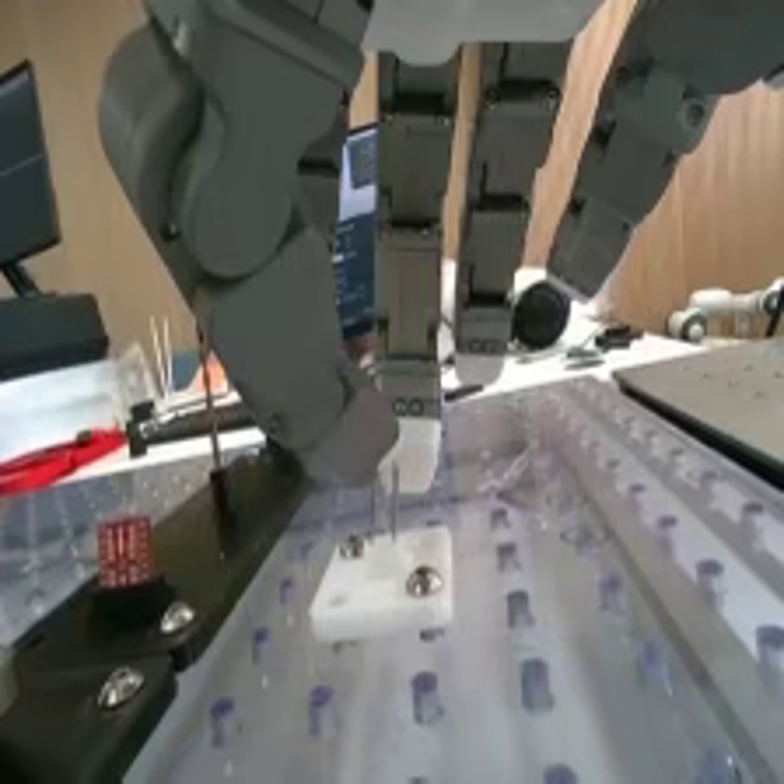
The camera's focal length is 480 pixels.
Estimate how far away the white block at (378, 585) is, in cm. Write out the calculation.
Actual span ≈ 3.7 cm
Edges: (317, 597), (448, 573)
Apparent span = sqrt((448 - 317)^2 + (597 - 573)^2) = 133 px
Distance from the camera = focal length * actual span / apparent span = 480 * 3.7 / 133 = 13.4 cm
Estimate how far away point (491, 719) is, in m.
0.10
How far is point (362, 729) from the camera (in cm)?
10.1
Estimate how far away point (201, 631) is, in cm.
13.7
